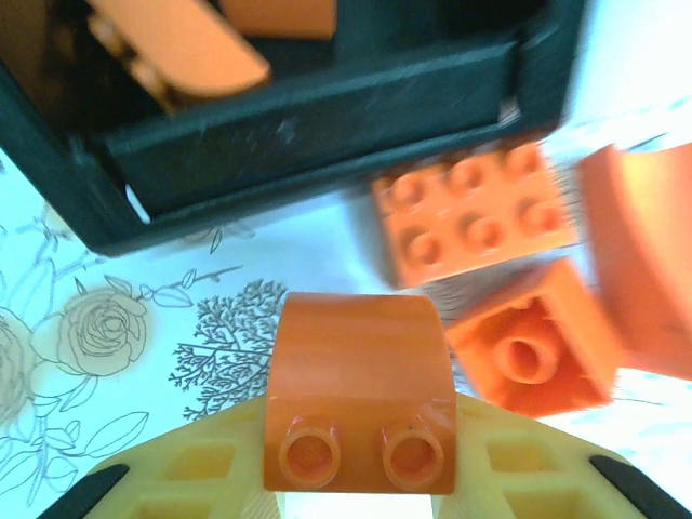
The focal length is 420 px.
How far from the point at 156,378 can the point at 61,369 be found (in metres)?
0.03

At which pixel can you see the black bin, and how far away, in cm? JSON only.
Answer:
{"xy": [324, 119], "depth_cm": 9.2}

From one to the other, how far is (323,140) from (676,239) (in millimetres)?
96

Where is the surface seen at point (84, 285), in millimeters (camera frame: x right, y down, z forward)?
(-81, 8, 127)

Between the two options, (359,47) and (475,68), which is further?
(359,47)

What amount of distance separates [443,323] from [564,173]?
0.06 m

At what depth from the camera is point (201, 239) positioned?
0.426 ft

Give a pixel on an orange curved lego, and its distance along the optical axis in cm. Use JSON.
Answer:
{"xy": [357, 389], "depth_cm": 7.0}

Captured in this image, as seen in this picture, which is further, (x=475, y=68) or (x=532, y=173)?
(x=532, y=173)

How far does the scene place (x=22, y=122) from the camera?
0.08 m

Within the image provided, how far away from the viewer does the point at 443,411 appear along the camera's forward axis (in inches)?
2.72

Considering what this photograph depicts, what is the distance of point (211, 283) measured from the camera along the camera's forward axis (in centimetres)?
12.8

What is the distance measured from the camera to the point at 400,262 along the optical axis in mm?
110

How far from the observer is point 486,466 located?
0.06m

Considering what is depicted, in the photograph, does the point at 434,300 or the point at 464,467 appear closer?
the point at 464,467

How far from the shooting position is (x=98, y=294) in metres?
0.13

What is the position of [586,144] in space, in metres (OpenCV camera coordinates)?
(0.077, -0.038, 0.135)

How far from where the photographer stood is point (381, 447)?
68 millimetres

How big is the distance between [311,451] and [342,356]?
1.6 cm
